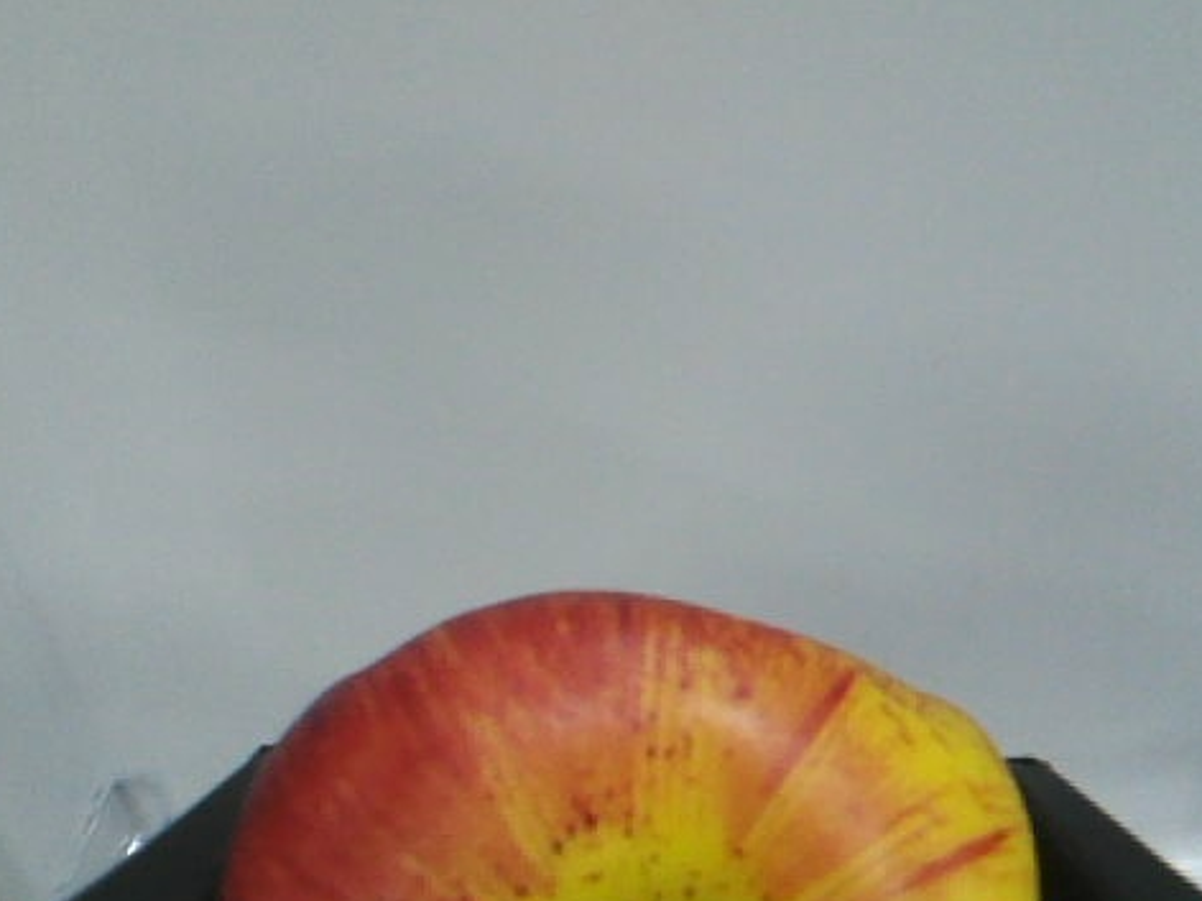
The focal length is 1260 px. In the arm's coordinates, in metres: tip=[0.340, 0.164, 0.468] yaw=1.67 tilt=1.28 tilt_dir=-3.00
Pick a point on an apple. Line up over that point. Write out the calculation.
Apple: at (634, 899)
Where the gripper would land: (653, 844)
Error right in the picture ≈ 0.002 m
Error up in the picture ≈ -0.025 m
Picture right, in the arm's axes = (cos(yaw), sin(yaw)) = (cos(1.67), sin(1.67)) = (-0.099, 0.995)
Picture up, in the arm's axes = (-sin(yaw), cos(yaw)) = (-0.995, -0.099)
Move = error right · picture right + error up · picture up = 0.002 · (-0.099, 0.995) + (-0.025) · (-0.995, -0.099) = (0.025, 0.004) m
New position = tip + move = (0.340, 0.164) + (0.025, 0.004) = (0.365, 0.168) m
Distance to move = √(0.025² + 0.004²) = 0.025 m
Lined up before the move (within 0.02 m)? 0.025 ≥ 0.02, so no
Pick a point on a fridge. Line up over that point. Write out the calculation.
Fridge: at (662, 289)
Where the gripper would land: (653, 844)
Error right in the picture ≈ 0.001 m
Error up in the picture ≈ 0.115 m
Picture right, in the arm's axes = (cos(yaw), sin(yaw)) = (cos(1.67), sin(1.67)) = (-0.099, 0.995)
Picture up, in the arm's axes = (-sin(yaw), cos(yaw)) = (-0.995, -0.099)
Move = error right · picture right + error up · picture up = 0.001 · (-0.099, 0.995) + 0.115 · (-0.995, -0.099) = (-0.115, -0.010) m
New position = tip + move = (0.340, 0.164) + (-0.115, -0.010) = (0.225, 0.154) m
Distance to move = √((-0.115)² + (-0.010)²) = 0.115 m
Lined up before the move (within 0.02 m)? 0.115 ≥ 0.02, so no
